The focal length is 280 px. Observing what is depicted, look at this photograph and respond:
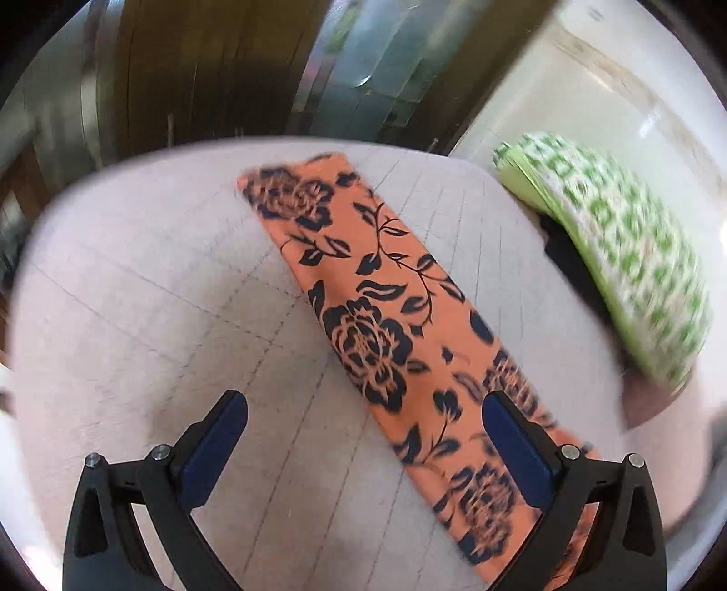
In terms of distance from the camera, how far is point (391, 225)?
0.249m

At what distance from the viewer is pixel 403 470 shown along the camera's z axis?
15.1 centimetres

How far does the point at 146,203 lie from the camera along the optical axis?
163mm

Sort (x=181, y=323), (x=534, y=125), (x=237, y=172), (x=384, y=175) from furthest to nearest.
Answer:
(x=534, y=125) > (x=384, y=175) > (x=237, y=172) > (x=181, y=323)

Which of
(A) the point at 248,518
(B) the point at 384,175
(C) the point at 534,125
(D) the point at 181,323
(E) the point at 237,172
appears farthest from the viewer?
(C) the point at 534,125

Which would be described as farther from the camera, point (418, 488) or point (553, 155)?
point (553, 155)

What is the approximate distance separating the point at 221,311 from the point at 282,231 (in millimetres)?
78

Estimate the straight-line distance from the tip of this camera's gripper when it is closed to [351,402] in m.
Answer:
0.036

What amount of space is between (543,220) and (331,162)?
0.375 meters

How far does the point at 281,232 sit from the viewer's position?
196mm

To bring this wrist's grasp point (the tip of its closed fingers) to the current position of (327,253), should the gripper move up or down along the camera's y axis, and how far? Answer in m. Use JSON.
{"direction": "up", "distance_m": 0.075}

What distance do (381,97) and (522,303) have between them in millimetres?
627

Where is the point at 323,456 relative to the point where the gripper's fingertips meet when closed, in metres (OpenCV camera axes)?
(-0.021, 0.046, 0.007)

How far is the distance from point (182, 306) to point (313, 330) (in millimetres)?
84

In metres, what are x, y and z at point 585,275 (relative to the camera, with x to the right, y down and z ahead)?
(0.374, -0.056, 0.354)

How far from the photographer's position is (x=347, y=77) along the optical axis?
48.5 centimetres

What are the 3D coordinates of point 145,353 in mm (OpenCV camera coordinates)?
(-121, 25, 120)

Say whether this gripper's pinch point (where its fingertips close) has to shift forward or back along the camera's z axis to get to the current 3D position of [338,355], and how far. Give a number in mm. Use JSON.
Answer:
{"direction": "forward", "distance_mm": 39}

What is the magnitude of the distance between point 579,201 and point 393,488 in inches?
17.77

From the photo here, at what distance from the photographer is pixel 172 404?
0.115 m

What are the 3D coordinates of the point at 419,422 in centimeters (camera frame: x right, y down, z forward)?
(3.7, 7.3, 16.7)

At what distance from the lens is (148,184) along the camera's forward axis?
0.172 meters

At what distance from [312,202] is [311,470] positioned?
0.200 meters

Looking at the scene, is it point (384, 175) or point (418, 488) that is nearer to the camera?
point (418, 488)

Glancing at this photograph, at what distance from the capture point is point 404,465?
0.150 metres

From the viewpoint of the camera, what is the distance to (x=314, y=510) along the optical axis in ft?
0.392

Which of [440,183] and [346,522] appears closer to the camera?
[346,522]
